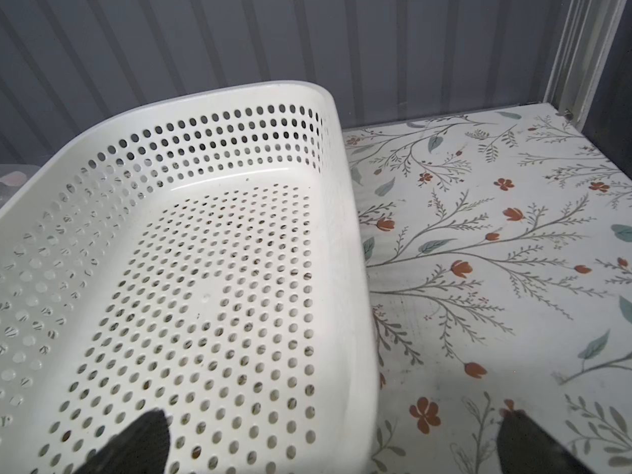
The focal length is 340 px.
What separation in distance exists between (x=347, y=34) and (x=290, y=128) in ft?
0.46

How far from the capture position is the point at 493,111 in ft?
1.30

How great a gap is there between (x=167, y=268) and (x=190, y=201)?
0.287ft

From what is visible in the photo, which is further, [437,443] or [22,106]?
[22,106]

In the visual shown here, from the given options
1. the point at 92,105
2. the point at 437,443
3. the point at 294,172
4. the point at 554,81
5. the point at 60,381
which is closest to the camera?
the point at 437,443

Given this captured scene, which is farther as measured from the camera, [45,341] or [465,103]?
[465,103]

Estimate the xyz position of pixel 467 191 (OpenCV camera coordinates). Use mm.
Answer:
(139, -39, 302)

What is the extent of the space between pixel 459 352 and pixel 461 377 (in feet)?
0.05

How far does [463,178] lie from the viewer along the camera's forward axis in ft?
1.04

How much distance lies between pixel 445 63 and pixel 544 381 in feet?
1.14

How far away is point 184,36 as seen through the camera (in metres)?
0.40

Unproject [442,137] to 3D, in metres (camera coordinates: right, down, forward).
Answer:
(0.143, -0.105, 0.374)

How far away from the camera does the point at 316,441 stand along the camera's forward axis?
17.6 centimetres

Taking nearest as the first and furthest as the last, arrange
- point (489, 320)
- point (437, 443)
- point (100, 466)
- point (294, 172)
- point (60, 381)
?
point (100, 466), point (437, 443), point (489, 320), point (60, 381), point (294, 172)

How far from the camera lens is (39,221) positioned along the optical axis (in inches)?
10.33

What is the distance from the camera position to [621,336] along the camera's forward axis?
0.19 meters

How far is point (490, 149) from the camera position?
34.2 cm

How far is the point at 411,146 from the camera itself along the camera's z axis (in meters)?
0.37

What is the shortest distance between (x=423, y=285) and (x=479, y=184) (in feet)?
0.42

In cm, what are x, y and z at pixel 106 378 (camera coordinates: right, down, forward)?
(-13.6, 8.6, 23.0)

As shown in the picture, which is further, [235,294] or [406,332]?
[235,294]

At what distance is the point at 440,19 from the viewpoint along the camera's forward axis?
1.215 feet

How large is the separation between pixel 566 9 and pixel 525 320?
0.35m
